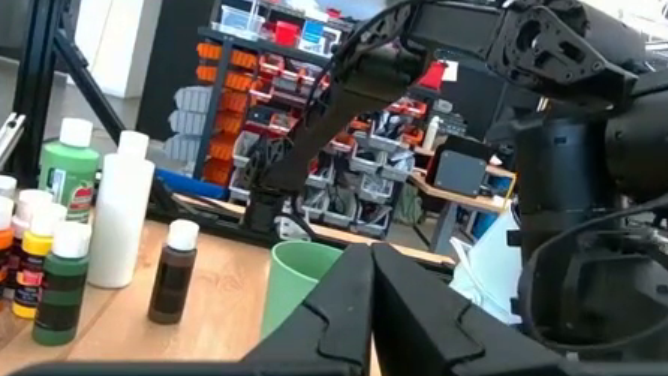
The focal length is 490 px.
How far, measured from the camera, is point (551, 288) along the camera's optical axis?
0.871ft

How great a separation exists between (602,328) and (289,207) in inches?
22.44

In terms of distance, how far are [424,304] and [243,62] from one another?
8.135 feet

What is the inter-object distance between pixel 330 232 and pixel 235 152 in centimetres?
169.7

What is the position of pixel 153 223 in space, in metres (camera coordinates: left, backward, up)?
(0.266, -0.712, -0.053)

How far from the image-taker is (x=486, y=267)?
0.45 meters

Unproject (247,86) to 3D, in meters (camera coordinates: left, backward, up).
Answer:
(0.430, -2.416, 0.507)

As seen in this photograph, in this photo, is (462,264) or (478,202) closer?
(462,264)

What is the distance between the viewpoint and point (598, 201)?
264mm

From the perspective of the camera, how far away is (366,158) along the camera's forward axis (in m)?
2.31

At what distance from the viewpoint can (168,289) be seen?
46.0 centimetres

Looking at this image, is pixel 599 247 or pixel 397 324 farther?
pixel 599 247

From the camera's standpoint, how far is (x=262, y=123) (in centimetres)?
242.3

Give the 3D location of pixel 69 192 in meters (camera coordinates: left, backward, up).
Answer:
(0.255, -0.462, -0.004)

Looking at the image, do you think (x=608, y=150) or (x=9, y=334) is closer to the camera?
(x=608, y=150)

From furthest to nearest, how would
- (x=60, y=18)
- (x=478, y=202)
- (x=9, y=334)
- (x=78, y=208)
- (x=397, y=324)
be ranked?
(x=478, y=202) > (x=60, y=18) > (x=78, y=208) > (x=9, y=334) > (x=397, y=324)

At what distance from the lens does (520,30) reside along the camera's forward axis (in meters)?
0.29

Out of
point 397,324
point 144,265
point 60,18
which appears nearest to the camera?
point 397,324

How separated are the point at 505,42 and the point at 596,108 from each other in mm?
73

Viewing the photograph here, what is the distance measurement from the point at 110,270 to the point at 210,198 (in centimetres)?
36.7

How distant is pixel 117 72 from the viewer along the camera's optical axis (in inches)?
157.87

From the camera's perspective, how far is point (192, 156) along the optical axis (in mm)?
2596

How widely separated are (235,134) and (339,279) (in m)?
2.49
